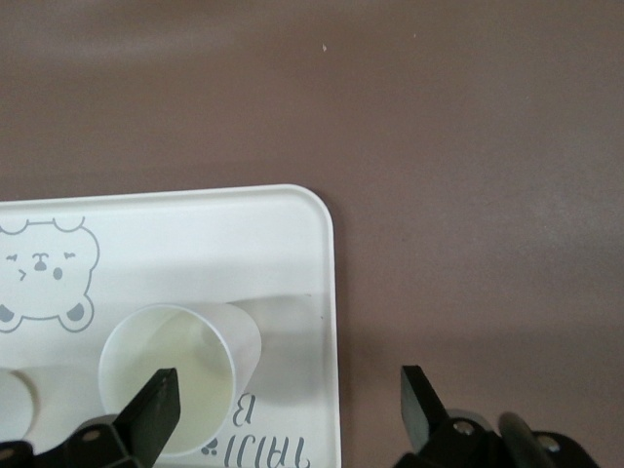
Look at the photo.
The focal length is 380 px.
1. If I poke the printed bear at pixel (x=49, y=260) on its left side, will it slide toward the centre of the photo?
Yes
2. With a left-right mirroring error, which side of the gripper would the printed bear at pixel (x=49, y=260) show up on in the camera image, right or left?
Right
